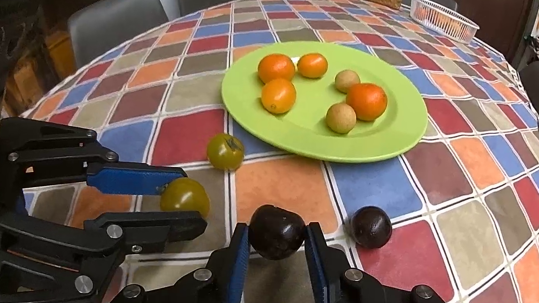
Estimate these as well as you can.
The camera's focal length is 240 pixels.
> teleop here, will the dark plum located at (277, 237) fit between the pads at 1 centimetre open?
[A] Yes
[B] No
B
